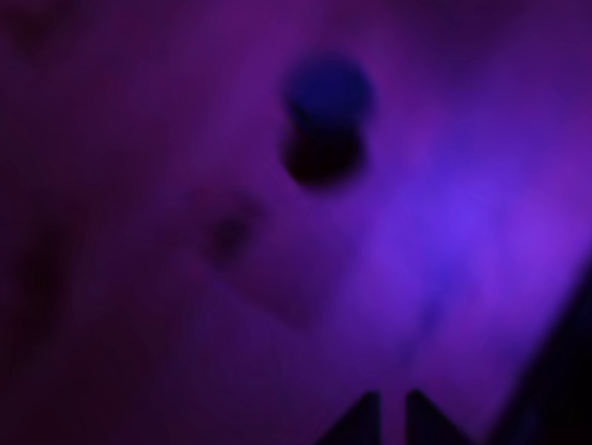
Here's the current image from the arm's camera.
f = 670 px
Depth of the worktop near 107,286 from the viewer?
Answer:
30.9 cm.
